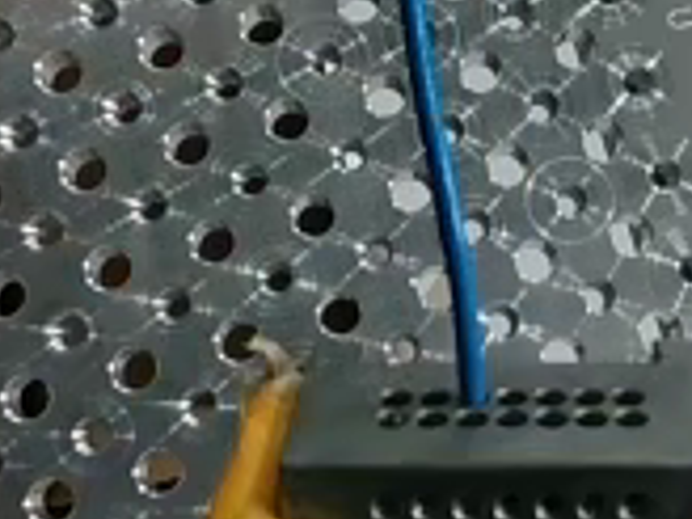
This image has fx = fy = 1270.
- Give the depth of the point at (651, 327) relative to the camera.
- ~25 cm
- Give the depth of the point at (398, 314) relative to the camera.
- ~25 cm
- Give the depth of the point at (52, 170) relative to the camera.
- ~25 cm
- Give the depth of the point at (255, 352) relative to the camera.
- ~25 cm
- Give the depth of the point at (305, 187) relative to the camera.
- ~25 cm
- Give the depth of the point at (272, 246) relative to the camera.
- ~25 cm
